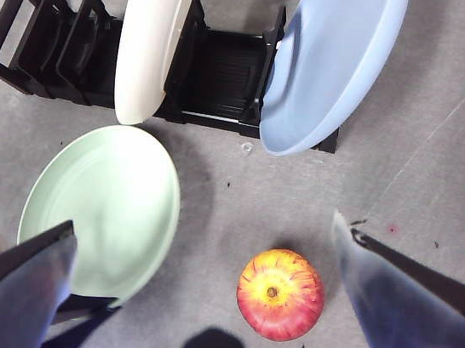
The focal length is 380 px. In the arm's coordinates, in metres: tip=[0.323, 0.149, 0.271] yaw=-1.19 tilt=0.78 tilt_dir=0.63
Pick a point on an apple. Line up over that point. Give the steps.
Apple: pixel (279, 295)
Where the gripper would land: (262, 275)
Error right in the picture ≈ 0.013 m
Error up in the picture ≈ -0.015 m
Picture right, in the arm's axes = (cos(yaw), sin(yaw)) = (cos(-1.19), sin(-1.19)) = (0.372, -0.928)
Picture up, in the arm's axes = (-sin(yaw), cos(yaw)) = (0.928, 0.372)
Move = error right × picture right + error up × picture up = 0.013 × (0.372, -0.928) + (-0.015) × (0.928, 0.372) = (-0.009, -0.018) m
New position = tip + move = (0.323, 0.149) + (-0.009, -0.018) = (0.314, 0.131) m
Length of the move = √((-0.009)² + (-0.018)²) = 0.02012 m
Lined up to begin with (within 0.02 m)? 0.02012 ≥ 0.02, so no
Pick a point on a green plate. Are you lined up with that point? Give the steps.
Green plate: pixel (103, 204)
Where the gripper would land: (262, 275)
Error right in the picture ≈ -0.178 m
Error up in the picture ≈ 0.082 m
Picture right, in the arm's axes = (cos(yaw), sin(yaw)) = (cos(-1.19), sin(-1.19)) = (0.372, -0.928)
Picture up, in the arm's axes = (-sin(yaw), cos(yaw)) = (0.928, 0.372)
Move = error right × picture right + error up × picture up = -0.178 × (0.372, -0.928) + 0.082 × (0.928, 0.372) = (0.010, 0.196) m
New position = tip + move = (0.323, 0.149) + (0.010, 0.196) = (0.333, 0.345) m
Length of the move = √(0.010² + 0.196²) = 0.196 m
Lined up (within 0.02 m)? 0.196 ≥ 0.02, so no
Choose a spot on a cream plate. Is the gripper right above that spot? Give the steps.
Cream plate: pixel (152, 35)
Where the gripper would land: (262, 275)
Error right in the picture ≈ -0.062 m
Error up in the picture ≈ 0.160 m
Picture right, in the arm's axes = (cos(yaw), sin(yaw)) = (cos(-1.19), sin(-1.19)) = (0.372, -0.928)
Picture up, in the arm's axes = (-sin(yaw), cos(yaw)) = (0.928, 0.372)
Move = error right × picture right + error up × picture up = -0.062 × (0.372, -0.928) + 0.160 × (0.928, 0.372) = (0.125, 0.117) m
New position = tip + move = (0.323, 0.149) + (0.125, 0.117) = (0.448, 0.266) m
Length of the move = √(0.125² + 0.117²) = 0.171 m
Lined up (within 0.02 m)? 0.171 ≥ 0.02, so no
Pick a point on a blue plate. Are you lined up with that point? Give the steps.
Blue plate: pixel (337, 48)
Where the gripper would land: (262, 275)
Error right in the picture ≈ 0.073 m
Error up in the picture ≈ 0.172 m
Picture right, in the arm's axes = (cos(yaw), sin(yaw)) = (cos(-1.19), sin(-1.19)) = (0.372, -0.928)
Picture up, in the arm's axes = (-sin(yaw), cos(yaw)) = (0.928, 0.372)
Move = error right × picture right + error up × picture up = 0.073 × (0.372, -0.928) + 0.172 × (0.928, 0.372) = (0.187, -0.004) m
New position = tip + move = (0.323, 0.149) + (0.187, -0.004) = (0.510, 0.145) m
Length of the move = √(0.187² + (-0.004)²) = 0.187 m
Lined up (within 0.02 m)? 0.187 ≥ 0.02, so no
